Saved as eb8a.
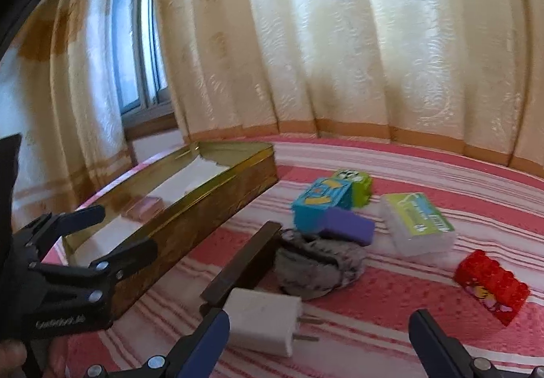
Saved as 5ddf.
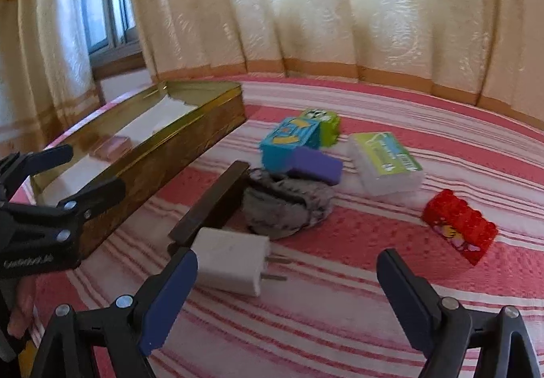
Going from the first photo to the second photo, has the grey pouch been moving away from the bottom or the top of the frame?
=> The bottom.
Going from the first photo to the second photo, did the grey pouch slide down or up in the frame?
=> Up.
